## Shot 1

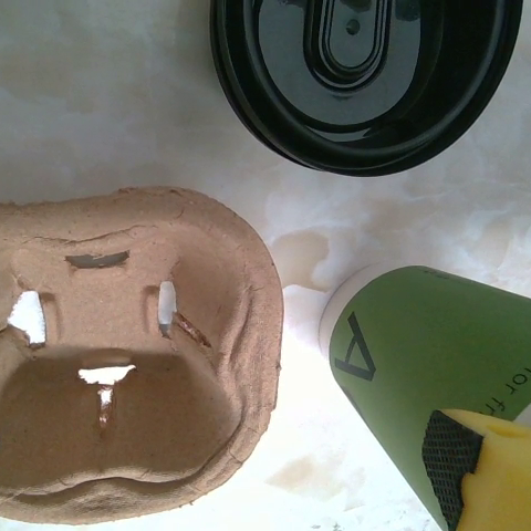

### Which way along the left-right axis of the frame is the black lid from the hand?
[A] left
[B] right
[B] right

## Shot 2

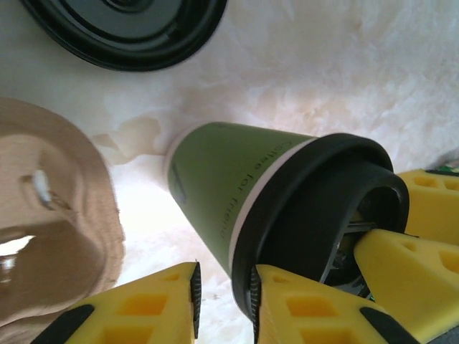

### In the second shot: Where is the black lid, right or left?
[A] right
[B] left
[B] left

